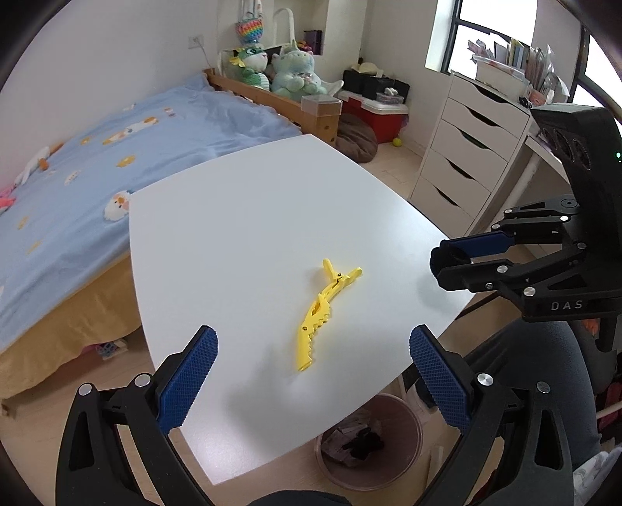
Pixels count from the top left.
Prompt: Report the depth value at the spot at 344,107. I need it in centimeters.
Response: Looks like 140cm.

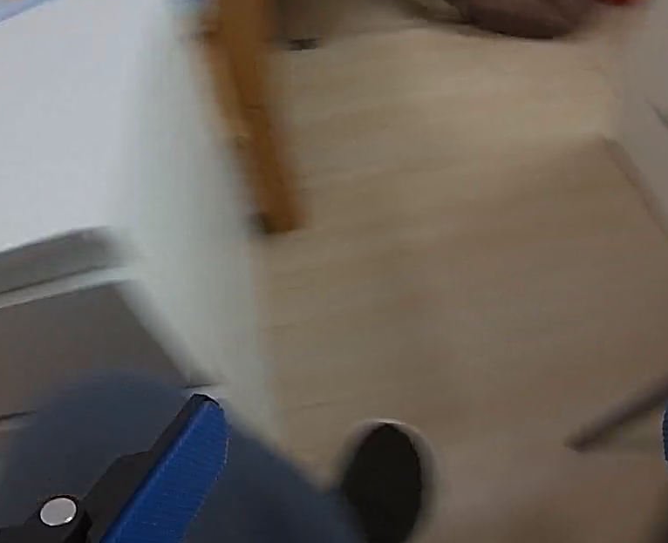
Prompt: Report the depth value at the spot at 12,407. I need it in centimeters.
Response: Looks like 42cm.

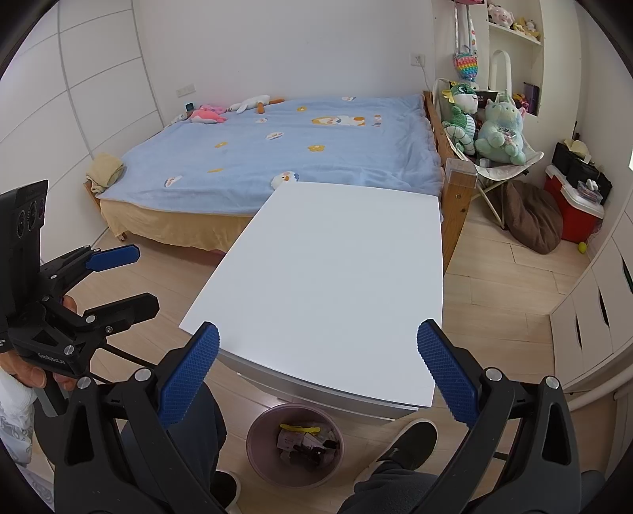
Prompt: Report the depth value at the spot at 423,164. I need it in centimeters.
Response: Looks like 56cm.

